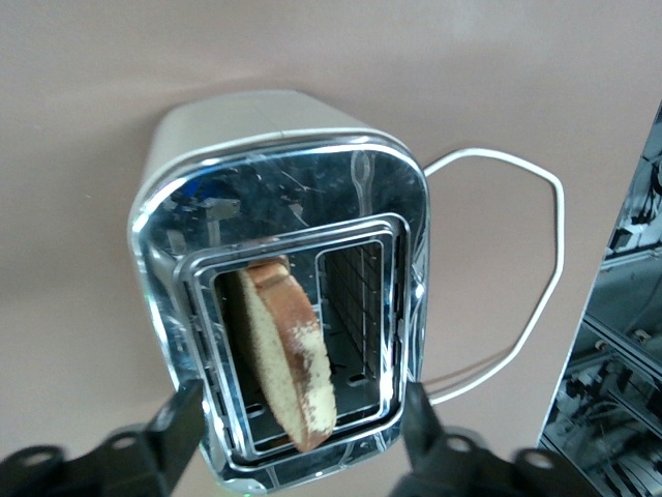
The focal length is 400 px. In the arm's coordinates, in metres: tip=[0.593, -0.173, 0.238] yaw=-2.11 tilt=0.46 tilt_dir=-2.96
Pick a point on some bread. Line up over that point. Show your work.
Bread: pixel (284, 353)
Where the gripper would land: (299, 373)
Error right in the picture ≈ -0.005 m
Error up in the picture ≈ 0.008 m
Picture right, in the arm's axes = (cos(yaw), sin(yaw)) = (cos(-2.11), sin(-2.11)) = (-0.513, -0.858)
Picture up, in the arm's axes = (-sin(yaw), cos(yaw)) = (0.858, -0.513)
Move = error right × picture right + error up × picture up = -0.005 × (-0.513, -0.858) + 0.008 × (0.858, -0.513) = (0.009, 0.000) m
New position = tip + move = (0.593, -0.173) + (0.009, 0.000) = (0.602, -0.173) m
Length of the move = √(0.009² + 0.000²) = 0.009 m
Already lined up (within 0.02 m)? 0.009 < 0.02, so yes
